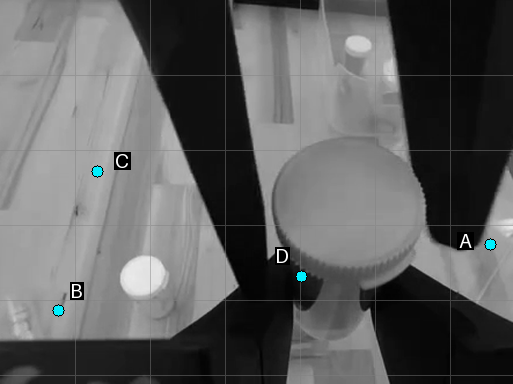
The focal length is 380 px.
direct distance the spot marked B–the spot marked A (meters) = 0.366
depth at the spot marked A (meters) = 0.328
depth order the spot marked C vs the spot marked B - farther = spot marked C
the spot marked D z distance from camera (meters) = 0.072
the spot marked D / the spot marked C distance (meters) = 0.321
